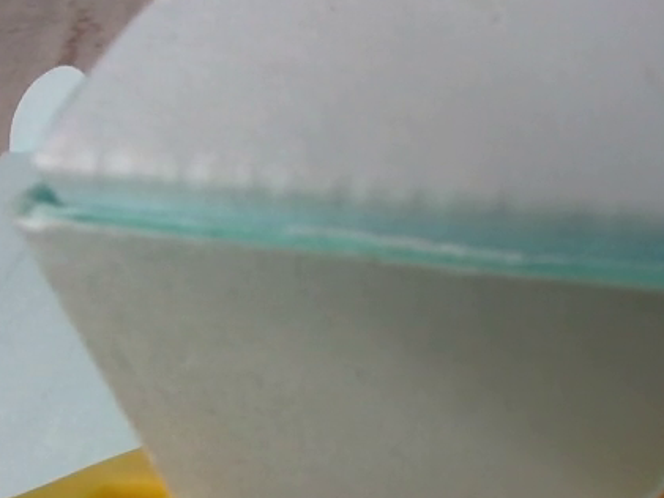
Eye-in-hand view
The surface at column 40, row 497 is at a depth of 7 centimetres.
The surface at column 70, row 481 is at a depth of 7 centimetres.
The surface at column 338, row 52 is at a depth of 4 centimetres.
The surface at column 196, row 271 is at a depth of 4 centimetres.
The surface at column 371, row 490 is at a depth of 5 centimetres.
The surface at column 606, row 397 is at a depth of 4 centimetres.
